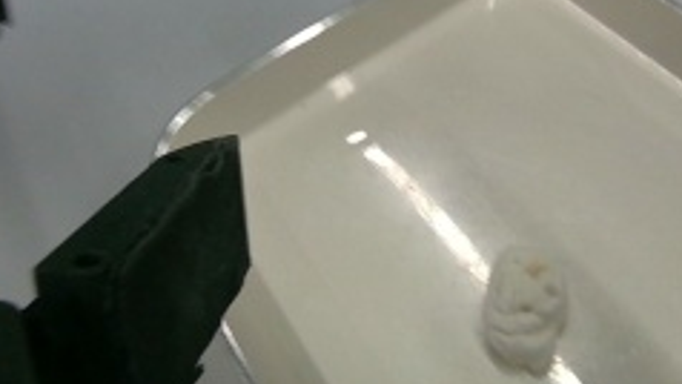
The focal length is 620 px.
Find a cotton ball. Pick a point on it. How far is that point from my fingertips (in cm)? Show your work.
Where the fingertips would meet: pixel (483, 173), depth: about 11.2 cm
Cotton ball: pixel (525, 290), depth: about 14.1 cm
Forward = object depth - fingertip depth = 14.1 - 11.2 = 2.9 cm
Right of the fingertips: about 1.2 cm
Down from the fingertips: about 2.9 cm
Straight-line distance = sqrt(forward^2 + right^2 + down^2) = sqrt(2.9^2 + 1.2^2 + 2.9^2) = 4.3 cm
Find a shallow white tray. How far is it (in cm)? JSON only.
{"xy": [517, 104], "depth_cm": 18.7}
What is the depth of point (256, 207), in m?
0.18
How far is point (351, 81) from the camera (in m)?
0.20
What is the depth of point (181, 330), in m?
0.07
